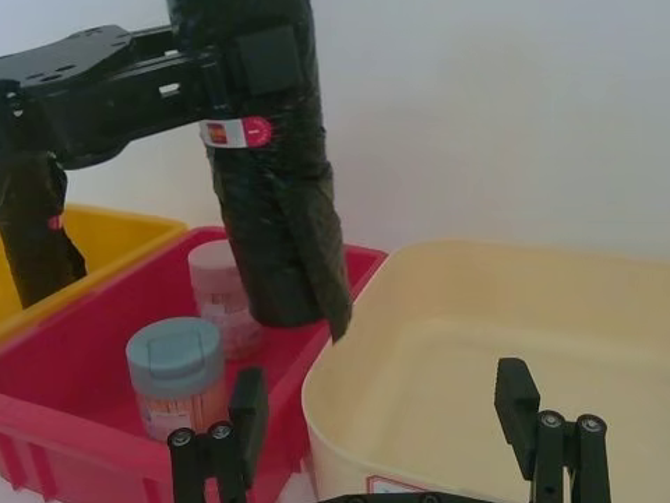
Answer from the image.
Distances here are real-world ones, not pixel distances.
How distant is the spot at (514, 312) from the spot at (303, 467)? Roughly 21.0 cm
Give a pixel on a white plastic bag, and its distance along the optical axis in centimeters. Not in frame
